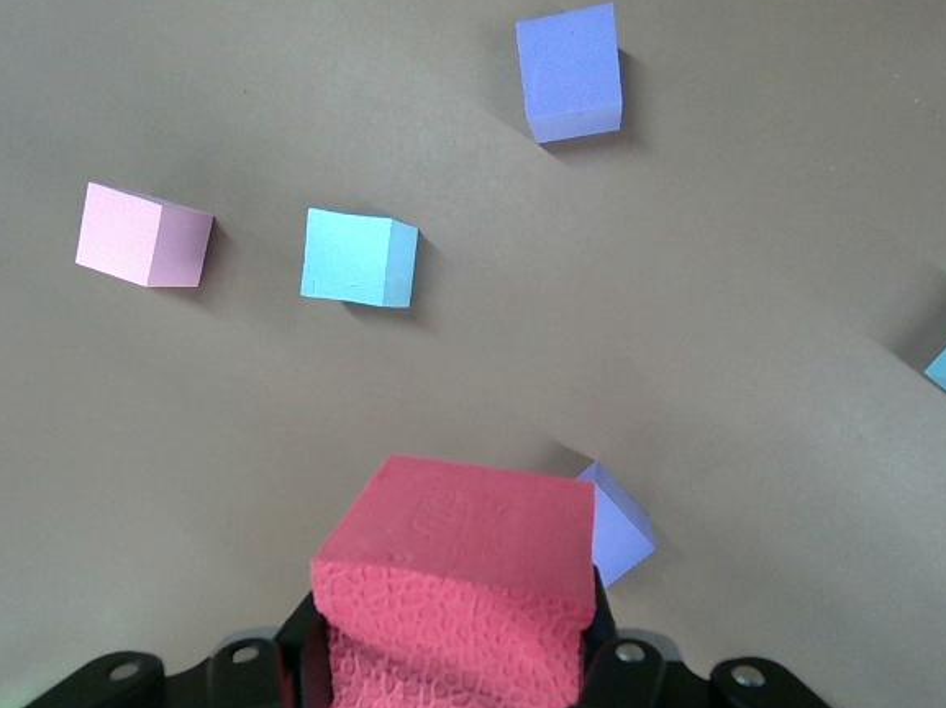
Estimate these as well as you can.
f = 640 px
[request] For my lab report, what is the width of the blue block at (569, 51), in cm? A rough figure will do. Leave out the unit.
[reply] 6
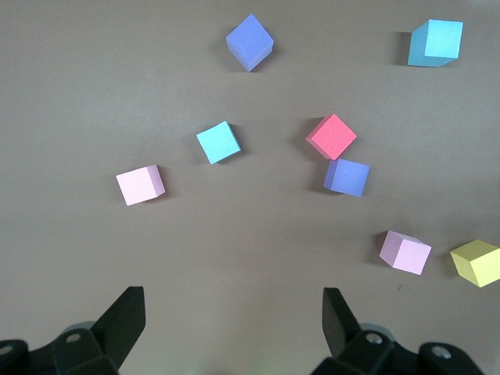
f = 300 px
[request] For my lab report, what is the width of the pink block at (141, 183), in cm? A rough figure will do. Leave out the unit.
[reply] 7
